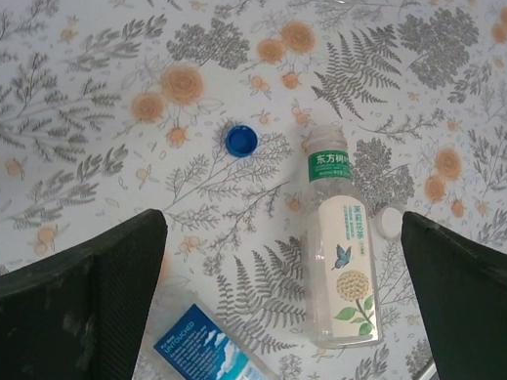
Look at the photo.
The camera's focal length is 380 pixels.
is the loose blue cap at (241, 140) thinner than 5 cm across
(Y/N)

Y.

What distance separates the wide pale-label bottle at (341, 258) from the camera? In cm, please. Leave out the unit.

32.7

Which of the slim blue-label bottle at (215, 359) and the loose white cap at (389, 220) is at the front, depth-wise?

slim blue-label bottle

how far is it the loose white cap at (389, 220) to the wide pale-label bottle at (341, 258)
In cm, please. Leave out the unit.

11.2

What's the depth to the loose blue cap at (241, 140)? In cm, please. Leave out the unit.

37.9

